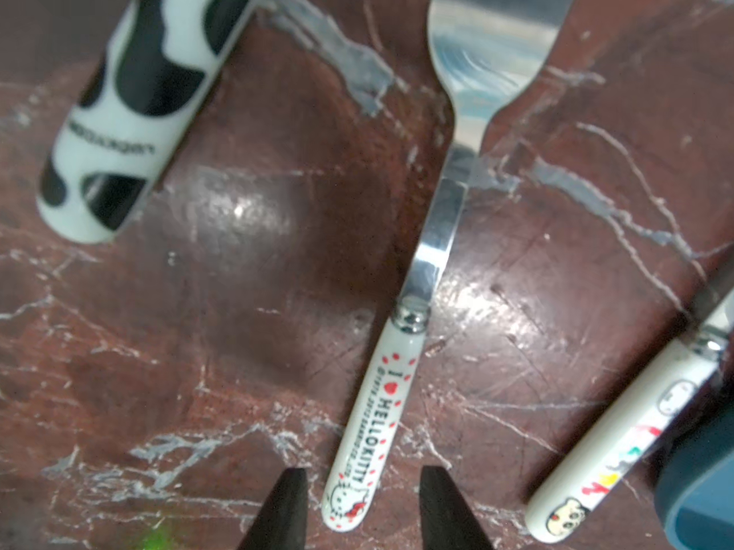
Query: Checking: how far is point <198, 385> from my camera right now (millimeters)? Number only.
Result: 110
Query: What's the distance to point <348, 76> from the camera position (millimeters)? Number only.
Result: 71
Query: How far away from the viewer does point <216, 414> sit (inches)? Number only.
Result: 4.6
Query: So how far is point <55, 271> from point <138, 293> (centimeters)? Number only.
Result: 1.9
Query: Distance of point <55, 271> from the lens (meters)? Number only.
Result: 0.090
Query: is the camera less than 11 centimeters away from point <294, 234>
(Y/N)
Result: Y.
